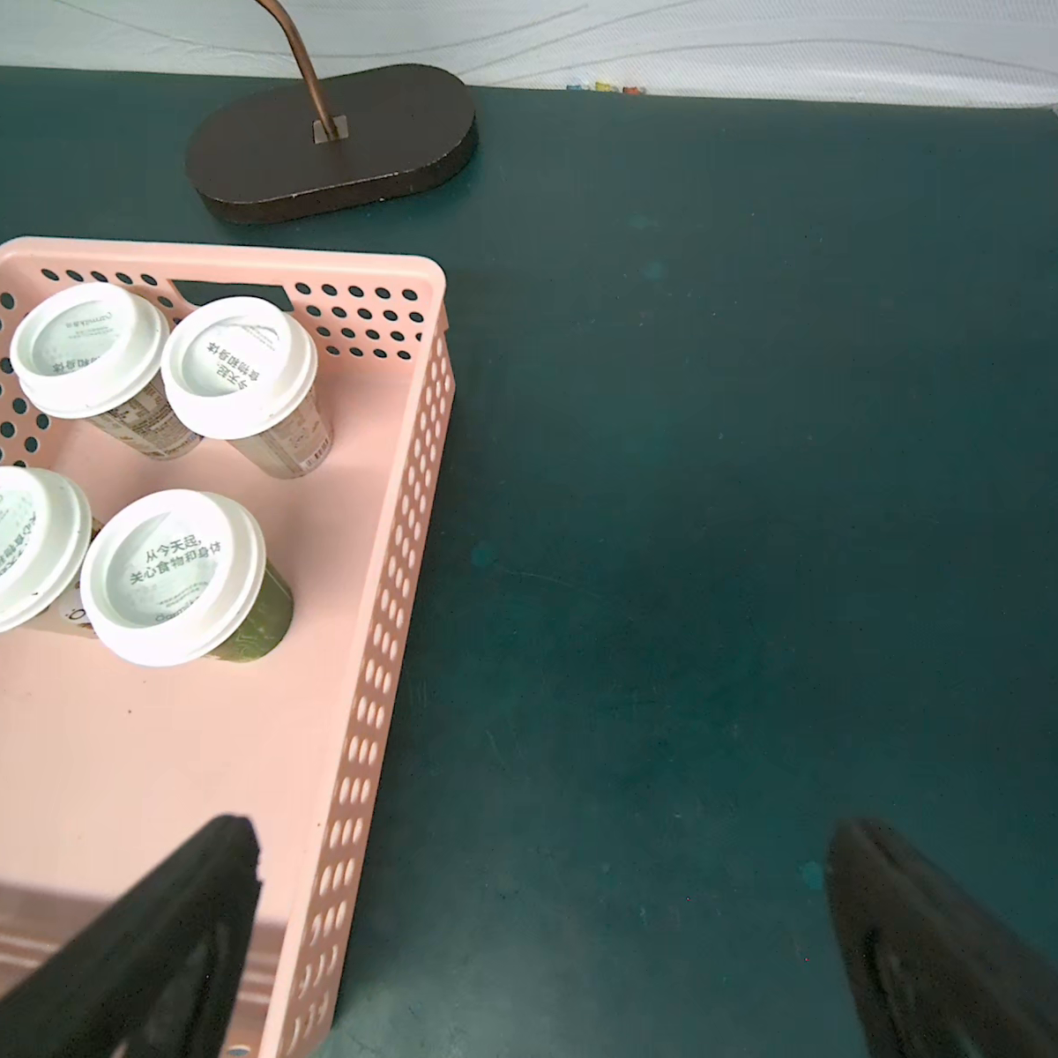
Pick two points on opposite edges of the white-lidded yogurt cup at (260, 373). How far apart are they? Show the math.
True size ≈ 6.6 cm
Edges: (222, 439), (292, 318)
Size in the image = sqrt((292 - 222)^2 + (439 - 318)^2) = 140 px
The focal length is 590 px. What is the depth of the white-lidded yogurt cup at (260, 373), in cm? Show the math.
Distance from the camera = focal length * true size / size in the image = 590 * 6.6 / 140 = 27.8 cm
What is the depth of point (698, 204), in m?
0.434
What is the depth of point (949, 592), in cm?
31.3
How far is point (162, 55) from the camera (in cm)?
52.7
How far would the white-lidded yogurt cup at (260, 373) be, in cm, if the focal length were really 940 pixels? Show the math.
Distance from the camera = focal length * true size / size in the image = 940 * 6.6 / 140 = 44.3 cm
